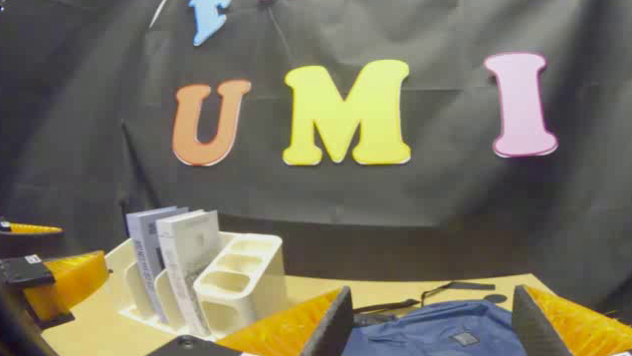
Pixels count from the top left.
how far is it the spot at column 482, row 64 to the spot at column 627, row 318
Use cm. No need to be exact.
Approximately 94 centimeters
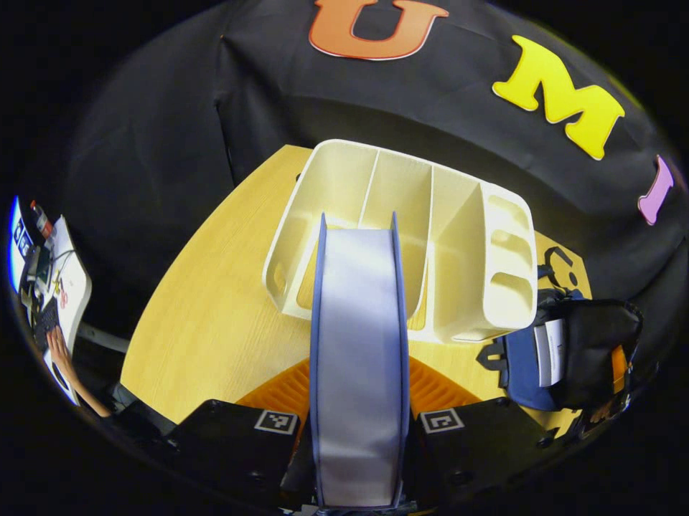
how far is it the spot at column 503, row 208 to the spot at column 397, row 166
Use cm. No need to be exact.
Approximately 17 centimeters
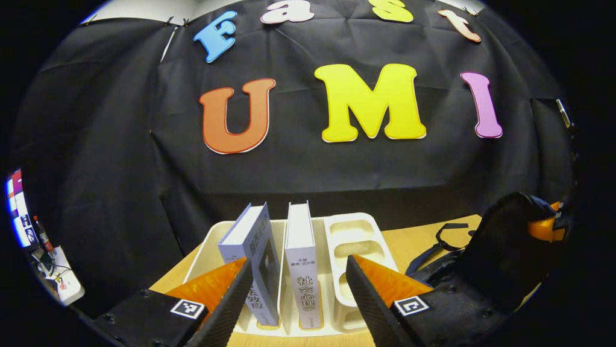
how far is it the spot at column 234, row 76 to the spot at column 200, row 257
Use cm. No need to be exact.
Approximately 65 centimeters
